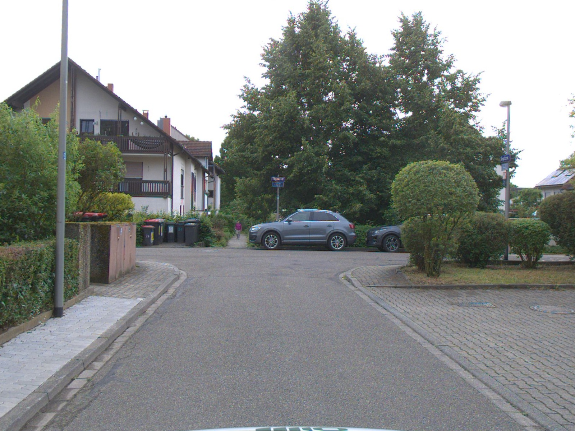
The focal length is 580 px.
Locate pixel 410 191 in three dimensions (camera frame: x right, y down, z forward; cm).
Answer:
(260, -49, 1232)

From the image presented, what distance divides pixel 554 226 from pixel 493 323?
9486 millimetres

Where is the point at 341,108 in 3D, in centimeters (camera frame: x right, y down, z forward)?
(239, -448, 2553)

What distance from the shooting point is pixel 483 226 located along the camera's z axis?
51.0 feet

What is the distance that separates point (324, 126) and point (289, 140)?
170 centimetres

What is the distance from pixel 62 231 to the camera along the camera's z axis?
7624 mm

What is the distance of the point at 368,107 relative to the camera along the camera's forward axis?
27.7 meters

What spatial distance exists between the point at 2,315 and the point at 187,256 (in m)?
13.1

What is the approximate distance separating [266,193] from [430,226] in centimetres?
1918

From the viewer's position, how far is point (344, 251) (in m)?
22.6

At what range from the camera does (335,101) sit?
25770 millimetres

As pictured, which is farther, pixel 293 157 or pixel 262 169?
pixel 262 169

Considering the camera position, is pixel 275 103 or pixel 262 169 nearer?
pixel 275 103

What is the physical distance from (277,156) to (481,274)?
1790cm

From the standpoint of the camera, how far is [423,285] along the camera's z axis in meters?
12.2

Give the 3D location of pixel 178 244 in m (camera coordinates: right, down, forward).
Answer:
(-4.99, 1.25, 26.39)

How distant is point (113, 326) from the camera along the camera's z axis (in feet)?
24.5

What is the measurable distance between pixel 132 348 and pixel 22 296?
1379mm

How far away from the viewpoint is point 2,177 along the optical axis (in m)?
7.53

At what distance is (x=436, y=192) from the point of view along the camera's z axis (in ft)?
39.5

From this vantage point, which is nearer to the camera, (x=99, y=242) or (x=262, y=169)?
(x=99, y=242)

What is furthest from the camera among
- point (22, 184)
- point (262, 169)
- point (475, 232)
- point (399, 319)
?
point (262, 169)

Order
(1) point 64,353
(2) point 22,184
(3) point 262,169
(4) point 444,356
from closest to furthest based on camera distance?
(1) point 64,353, (4) point 444,356, (2) point 22,184, (3) point 262,169
